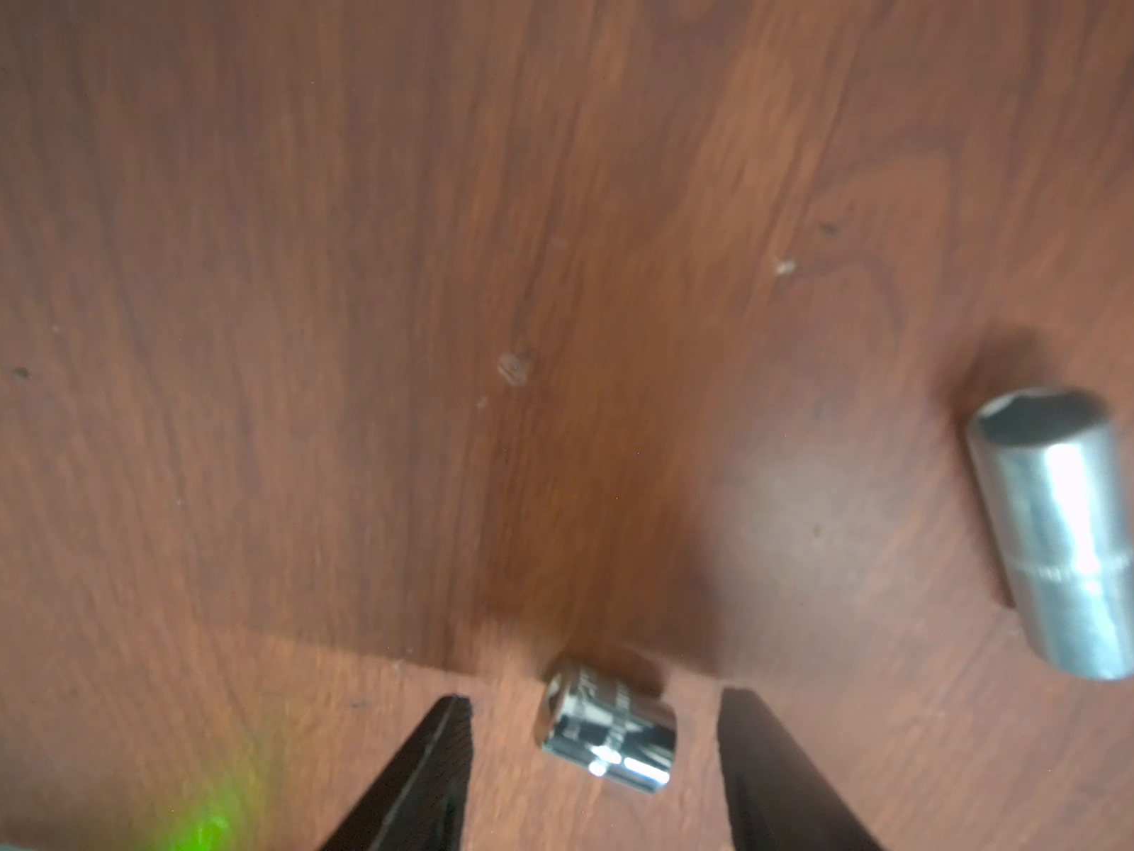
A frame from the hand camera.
Query: Nudging the long socket at (1057, 530) so it sits further from the image's vertical centre line means moving it which way, left or right?
Result: right
Query: If you convert top-origin pixel y to y-up coordinates using y' = height - y, which has the smaller y', the long socket at (1057, 530) or the short socket at (609, 730)?
Result: the short socket
Query: A person faces the camera. To push the long socket at (1057, 530) toward the short socket at (609, 730), which way should they slide it, their left or right?
Result: right
Query: Measuring in pixels up from the bottom edge of the photo, is the short socket at (609, 730) at a lesser height than the long socket at (1057, 530)?
Result: yes
